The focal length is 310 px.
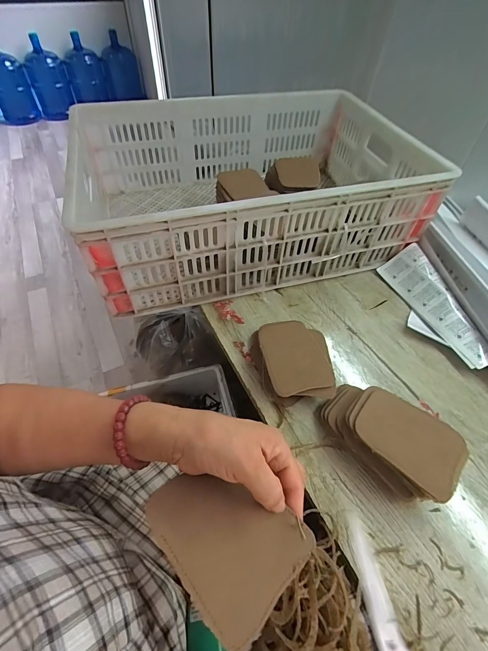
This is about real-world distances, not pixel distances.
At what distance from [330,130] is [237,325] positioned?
0.618m

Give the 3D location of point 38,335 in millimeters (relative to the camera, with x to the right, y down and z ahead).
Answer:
(-802, 38, 1224)

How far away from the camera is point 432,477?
34.9cm

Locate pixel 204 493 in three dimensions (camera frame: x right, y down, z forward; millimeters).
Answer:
(-32, 135, 253)

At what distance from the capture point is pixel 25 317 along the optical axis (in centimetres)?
125.6

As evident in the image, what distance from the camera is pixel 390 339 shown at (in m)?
0.531

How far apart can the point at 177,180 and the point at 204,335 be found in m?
0.415

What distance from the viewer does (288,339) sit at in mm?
477

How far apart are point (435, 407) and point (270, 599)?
0.366m

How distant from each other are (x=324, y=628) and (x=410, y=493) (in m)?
0.161

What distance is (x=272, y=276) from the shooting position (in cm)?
58.8

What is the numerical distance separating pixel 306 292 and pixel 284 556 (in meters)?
0.443

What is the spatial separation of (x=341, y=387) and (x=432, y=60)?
0.817 meters

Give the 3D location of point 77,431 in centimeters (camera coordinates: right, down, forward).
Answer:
(-13.9, 8.9, 26.3)

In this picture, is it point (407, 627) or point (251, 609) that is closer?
point (251, 609)

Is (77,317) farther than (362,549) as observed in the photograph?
Yes

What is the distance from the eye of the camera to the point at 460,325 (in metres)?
0.517

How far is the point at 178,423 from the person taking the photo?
240 mm

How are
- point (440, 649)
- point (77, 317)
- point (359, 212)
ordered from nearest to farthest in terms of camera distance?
point (440, 649)
point (359, 212)
point (77, 317)

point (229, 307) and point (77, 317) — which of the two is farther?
point (77, 317)

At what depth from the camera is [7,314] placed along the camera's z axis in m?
1.301

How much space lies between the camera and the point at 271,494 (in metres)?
0.225

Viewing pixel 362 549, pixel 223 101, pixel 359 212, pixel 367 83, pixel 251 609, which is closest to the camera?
pixel 251 609
